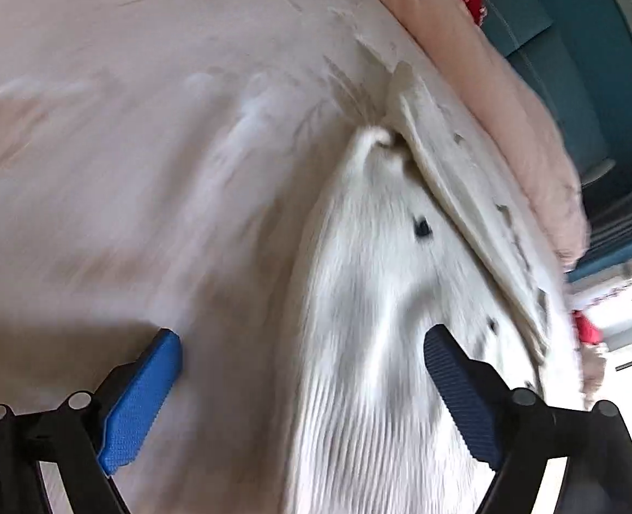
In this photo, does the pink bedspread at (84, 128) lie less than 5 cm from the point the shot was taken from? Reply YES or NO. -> NO.
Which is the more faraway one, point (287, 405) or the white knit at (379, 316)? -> The white knit at (379, 316).
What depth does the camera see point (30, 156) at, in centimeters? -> 9.7 cm.
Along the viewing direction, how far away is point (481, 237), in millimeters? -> 409 mm.
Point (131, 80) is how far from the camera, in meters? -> 0.141 m.
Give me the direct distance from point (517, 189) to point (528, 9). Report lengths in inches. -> 44.6 in.
